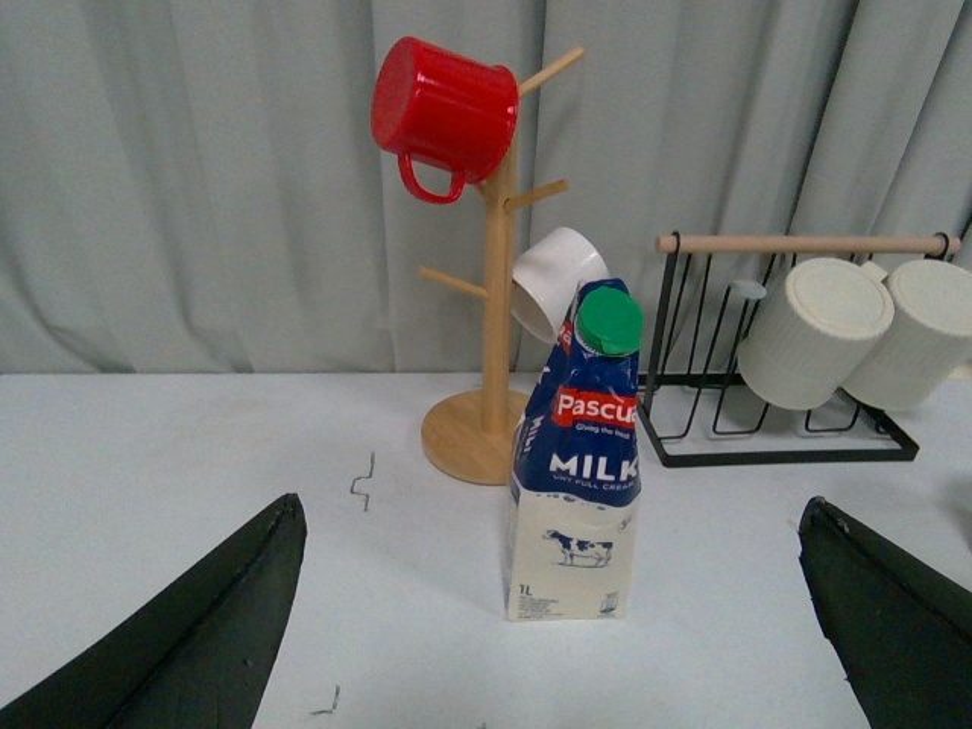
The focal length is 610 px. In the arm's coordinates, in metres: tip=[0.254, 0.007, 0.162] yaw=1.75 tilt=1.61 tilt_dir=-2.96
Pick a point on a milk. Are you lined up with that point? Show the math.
Milk: pixel (577, 457)
Where the gripper would land, going straight down: below the image
Error right in the image ≈ 0.040 m
Error up in the image ≈ 0.163 m
Image right, in the arm's axes = (cos(yaw), sin(yaw)) = (cos(1.75), sin(1.75)) = (-0.178, 0.984)
Image up, in the arm's axes = (-sin(yaw), cos(yaw)) = (-0.984, -0.178)
Move = error right * image right + error up * image up = 0.040 * (-0.178, 0.984) + 0.163 * (-0.984, -0.178) = (-0.168, 0.010) m
Target = tip + move = (0.254, 0.007) + (-0.168, 0.010) = (0.086, 0.017) m
Length of the move = sqrt((-0.168)^2 + 0.010^2) = 0.168 m
Lined up (within 0.02 m)? 0.168 >= 0.02, so no
